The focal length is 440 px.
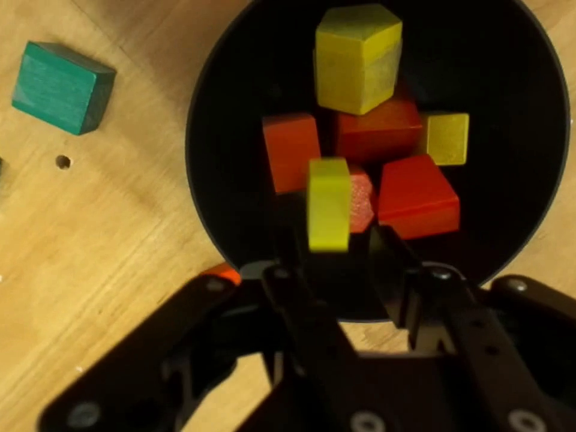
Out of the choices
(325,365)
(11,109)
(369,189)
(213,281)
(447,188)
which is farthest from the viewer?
(11,109)

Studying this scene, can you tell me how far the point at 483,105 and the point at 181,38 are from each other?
16.8 cm

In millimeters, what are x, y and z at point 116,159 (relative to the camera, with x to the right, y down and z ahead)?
(-109, -35, 272)

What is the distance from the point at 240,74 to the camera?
0.722 feet

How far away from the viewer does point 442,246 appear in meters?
0.25

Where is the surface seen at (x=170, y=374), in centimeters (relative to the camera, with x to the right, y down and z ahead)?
(-2.4, 3.2, 8.9)

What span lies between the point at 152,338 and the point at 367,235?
195 mm

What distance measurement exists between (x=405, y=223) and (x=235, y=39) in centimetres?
11.6

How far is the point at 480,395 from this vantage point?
0.08 metres

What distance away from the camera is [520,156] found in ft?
0.73

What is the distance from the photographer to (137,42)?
9.82 inches

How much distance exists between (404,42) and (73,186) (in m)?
0.22

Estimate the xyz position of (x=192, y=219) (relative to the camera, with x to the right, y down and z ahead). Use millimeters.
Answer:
(-62, 2, 285)

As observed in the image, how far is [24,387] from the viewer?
33.1 centimetres

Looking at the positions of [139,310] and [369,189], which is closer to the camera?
[369,189]

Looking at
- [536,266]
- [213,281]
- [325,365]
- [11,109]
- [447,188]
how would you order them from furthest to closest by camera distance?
[536,266] > [11,109] > [447,188] > [213,281] > [325,365]

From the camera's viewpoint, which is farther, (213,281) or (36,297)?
(36,297)

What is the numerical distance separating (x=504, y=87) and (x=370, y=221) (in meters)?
0.09

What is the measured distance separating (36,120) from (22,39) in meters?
0.05

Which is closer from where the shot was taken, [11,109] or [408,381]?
[408,381]

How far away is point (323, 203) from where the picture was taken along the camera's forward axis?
0.641ft

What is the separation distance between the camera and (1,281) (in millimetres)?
301

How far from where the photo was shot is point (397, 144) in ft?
0.75
